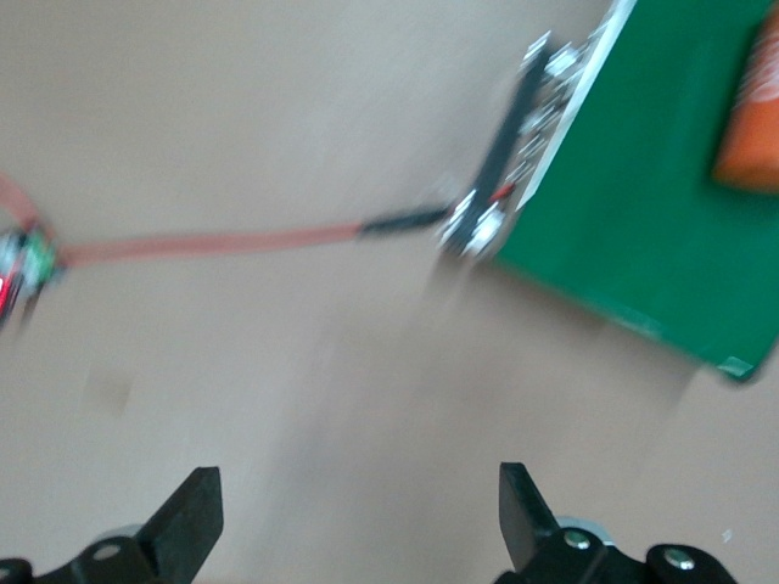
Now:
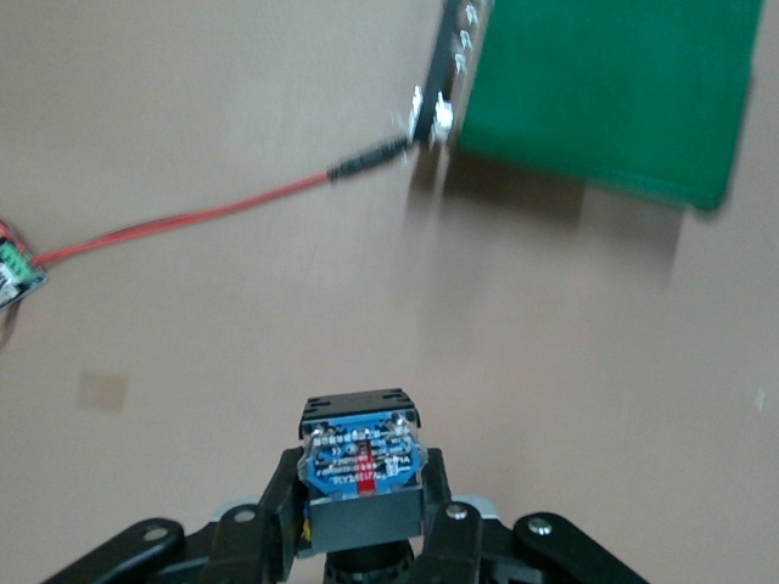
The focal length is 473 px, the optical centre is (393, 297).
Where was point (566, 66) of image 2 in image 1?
[629, 204]
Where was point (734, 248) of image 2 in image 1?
[751, 393]
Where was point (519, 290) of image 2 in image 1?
[519, 383]
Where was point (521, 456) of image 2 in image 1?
[478, 533]
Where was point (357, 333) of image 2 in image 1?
[352, 388]
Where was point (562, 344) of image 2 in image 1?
[547, 444]
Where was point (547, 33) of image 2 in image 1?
[620, 162]
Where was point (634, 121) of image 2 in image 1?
[683, 279]
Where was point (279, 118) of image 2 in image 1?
[321, 155]
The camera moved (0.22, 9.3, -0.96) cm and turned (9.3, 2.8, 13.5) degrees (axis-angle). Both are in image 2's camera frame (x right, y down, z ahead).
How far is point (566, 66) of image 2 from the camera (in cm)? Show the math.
In image 1: (629, 204)
Lens distortion: small
With the camera's turn undone = (629, 204) rotated by (-9.3, -2.8, -13.5) degrees = (577, 235)
Shift in y = 235 - 66 = 169 px
Pixels from centre = 235 - 297 = -62 px
Depth = (focal length * move down - pixels from centre * move ahead) / shift = (473 * 9.3 - (-62) * (-0.96)) / 169 = (4398.9 - 59.52) / 169 = 4339.38 / 169 = 25.7 cm
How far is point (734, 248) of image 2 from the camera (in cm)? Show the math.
In image 1: (751, 393)
Lens distortion: small
With the camera's turn undone = (751, 393) rotated by (-9.3, -2.8, -13.5) degrees = (748, 385)
Shift in y = 385 - 248 = 137 px
Pixels from centre = 385 - 297 = 88 px
Depth = (focal length * move down - pixels from centre * move ahead) / shift = (473 * 9.3 - 88 * (-0.96)) / 137 = (4398.9 - (-84.48)) / 137 = 4483.38 / 137 = 32.7 cm
